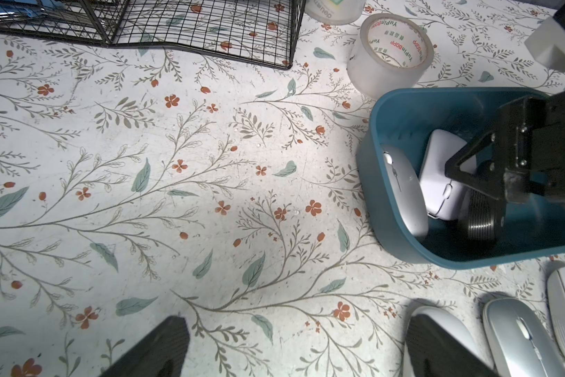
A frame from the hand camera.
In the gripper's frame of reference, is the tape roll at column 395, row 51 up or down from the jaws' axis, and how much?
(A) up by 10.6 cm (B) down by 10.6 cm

A

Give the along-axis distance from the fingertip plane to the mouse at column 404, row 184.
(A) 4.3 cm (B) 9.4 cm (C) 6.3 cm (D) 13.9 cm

D

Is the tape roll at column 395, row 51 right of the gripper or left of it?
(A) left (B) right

B

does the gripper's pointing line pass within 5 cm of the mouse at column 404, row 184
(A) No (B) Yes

A

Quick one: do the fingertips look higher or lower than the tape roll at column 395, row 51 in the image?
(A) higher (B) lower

B

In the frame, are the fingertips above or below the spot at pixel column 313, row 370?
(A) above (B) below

A

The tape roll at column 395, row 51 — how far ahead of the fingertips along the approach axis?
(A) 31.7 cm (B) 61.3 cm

A

